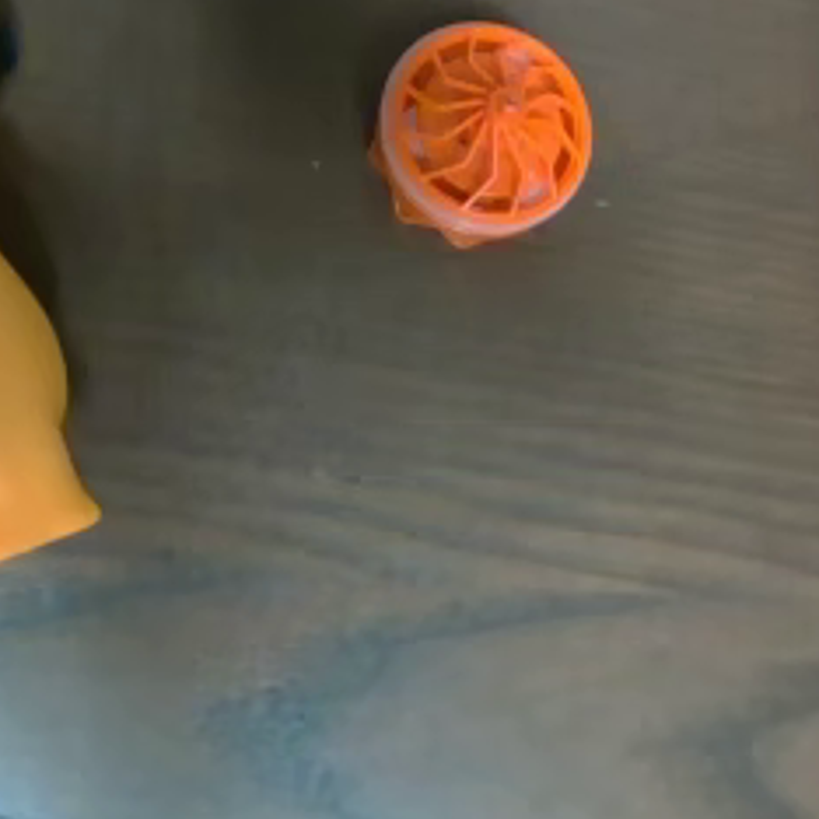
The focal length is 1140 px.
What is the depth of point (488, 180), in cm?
26.5
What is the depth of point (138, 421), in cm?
26.0
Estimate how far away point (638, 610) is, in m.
0.280
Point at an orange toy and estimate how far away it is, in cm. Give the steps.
Location: (481, 145)
Opposite edges: (433, 32), (525, 228)
Size in pixels = sqrt((525 - 433)**2 + (228 - 32)**2) = 217 px
True size ~ 5.1 cm
Distance from the camera = focal length * true size / size in pixels = 1140 * 5.1 / 217 = 26.8 cm
